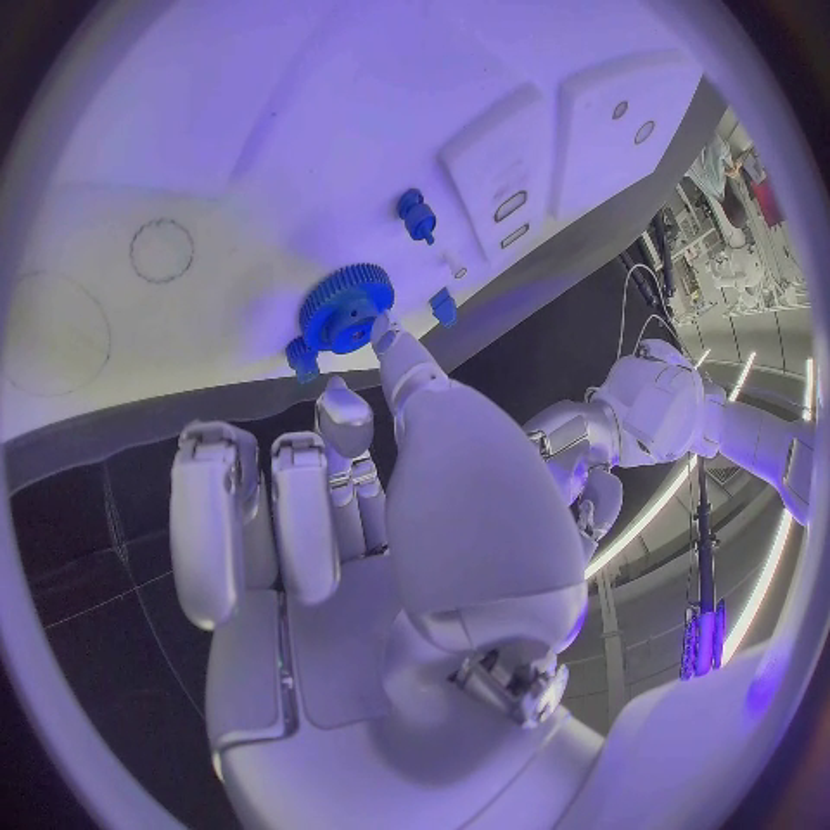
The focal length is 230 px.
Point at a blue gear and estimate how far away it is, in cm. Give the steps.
Location: (338, 315)
Endpoints: (309, 347), (383, 272)
Span in pixels = √((383 - 309)² + (347 - 272)²) = 105 px
Actual span ≈ 5.6 cm
Depth = focal length · actual span / span in pixels = 230 · 5.6 / 105 = 12.3 cm
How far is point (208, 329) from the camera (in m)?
0.086
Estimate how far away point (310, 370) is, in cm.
14.2
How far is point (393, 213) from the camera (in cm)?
9.5
